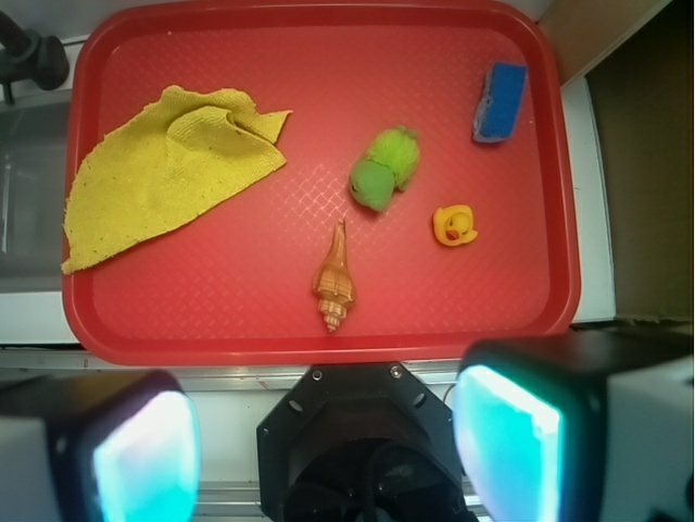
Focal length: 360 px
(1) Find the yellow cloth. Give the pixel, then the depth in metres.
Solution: [164, 168], 0.282 metres
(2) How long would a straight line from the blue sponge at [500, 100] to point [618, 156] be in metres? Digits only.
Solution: 0.114
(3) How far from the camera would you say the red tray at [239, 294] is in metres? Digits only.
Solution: 0.283
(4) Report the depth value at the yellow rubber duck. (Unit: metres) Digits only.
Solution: 0.270
